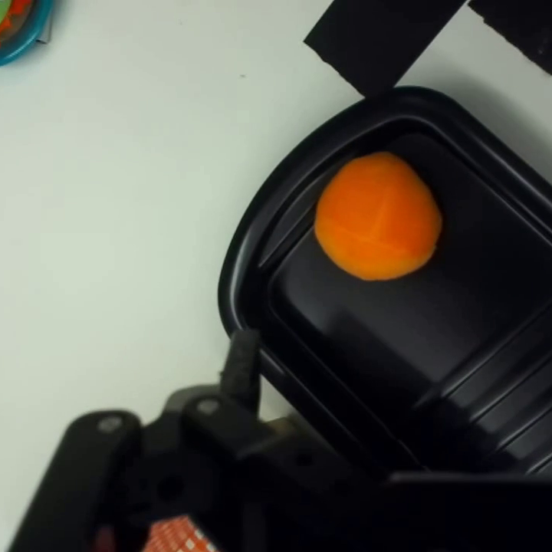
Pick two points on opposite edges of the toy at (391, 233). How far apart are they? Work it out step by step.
Actual span ≈ 5.7 cm
Edges: (334, 176), (423, 266)
Apparent span = √((423 - 334)² + (266 - 176)²) = 127 px
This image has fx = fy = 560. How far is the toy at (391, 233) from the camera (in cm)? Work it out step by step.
Depth = focal length × actual span / apparent span = 560 × 5.7 / 127 = 25.1 cm
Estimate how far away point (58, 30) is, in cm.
32.9
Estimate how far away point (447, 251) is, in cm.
27.6
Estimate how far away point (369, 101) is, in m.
0.250
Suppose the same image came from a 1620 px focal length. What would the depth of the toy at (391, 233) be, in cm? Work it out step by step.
Depth = focal length × actual span / apparent span = 1620 × 5.7 / 127 = 72.7 cm
